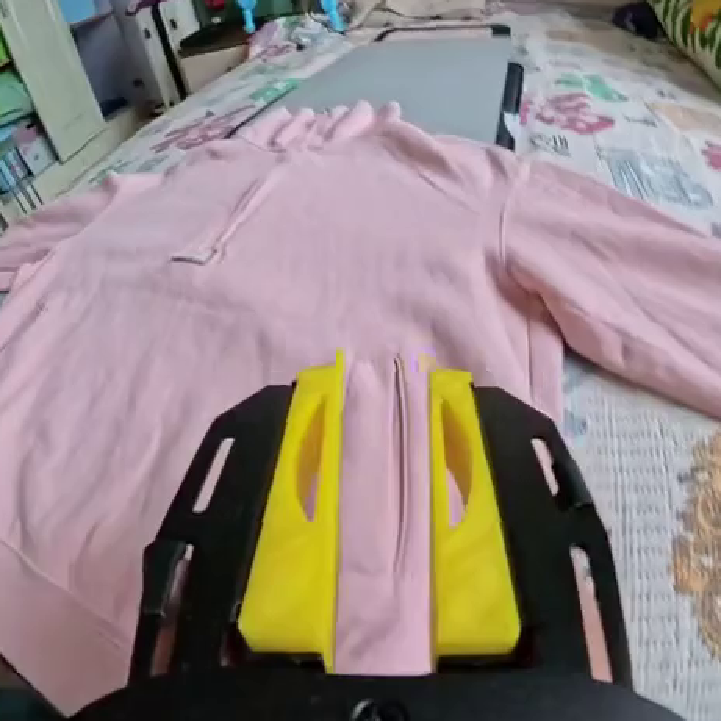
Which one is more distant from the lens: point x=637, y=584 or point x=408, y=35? It's point x=408, y=35.
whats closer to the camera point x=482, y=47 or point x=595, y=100 Point x=595, y=100 is closest.
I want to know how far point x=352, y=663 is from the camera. I'd estimate 217 millimetres.
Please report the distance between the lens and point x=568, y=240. Point x=568, y=240 sits about 458 millimetres away.
